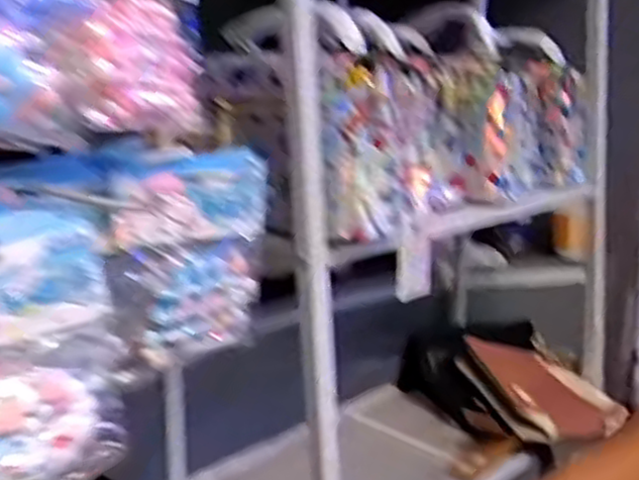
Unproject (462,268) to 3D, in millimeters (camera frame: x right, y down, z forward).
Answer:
(250, 49, 1306)

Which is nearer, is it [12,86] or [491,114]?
[12,86]

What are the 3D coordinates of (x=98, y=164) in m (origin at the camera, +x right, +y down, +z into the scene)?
(-0.180, -0.062, 0.645)

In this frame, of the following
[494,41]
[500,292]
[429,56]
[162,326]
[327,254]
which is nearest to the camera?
[162,326]

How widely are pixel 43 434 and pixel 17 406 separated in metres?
0.02

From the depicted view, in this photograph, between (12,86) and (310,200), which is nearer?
(12,86)

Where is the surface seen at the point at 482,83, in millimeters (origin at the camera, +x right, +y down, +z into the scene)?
(193, -186, 884)

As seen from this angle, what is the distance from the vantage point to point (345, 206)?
2.255 ft

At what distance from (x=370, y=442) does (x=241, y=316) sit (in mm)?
458

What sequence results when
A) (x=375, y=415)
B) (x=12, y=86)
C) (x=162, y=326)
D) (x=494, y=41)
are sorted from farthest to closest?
(x=375, y=415), (x=494, y=41), (x=162, y=326), (x=12, y=86)

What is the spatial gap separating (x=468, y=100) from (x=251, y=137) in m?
0.28

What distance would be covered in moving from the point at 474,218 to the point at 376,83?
23.3 centimetres

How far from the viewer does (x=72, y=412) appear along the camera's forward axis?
1.487 ft

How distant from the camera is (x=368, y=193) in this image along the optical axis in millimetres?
701

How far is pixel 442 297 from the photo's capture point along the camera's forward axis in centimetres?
124.1

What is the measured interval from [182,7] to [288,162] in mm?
181

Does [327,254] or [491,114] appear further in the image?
[491,114]

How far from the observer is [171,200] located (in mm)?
616

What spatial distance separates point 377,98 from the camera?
0.70 metres

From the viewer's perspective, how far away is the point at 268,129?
74.2 cm

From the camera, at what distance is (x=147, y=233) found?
60.8cm

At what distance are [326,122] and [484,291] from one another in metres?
0.70

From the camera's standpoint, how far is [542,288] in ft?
4.32
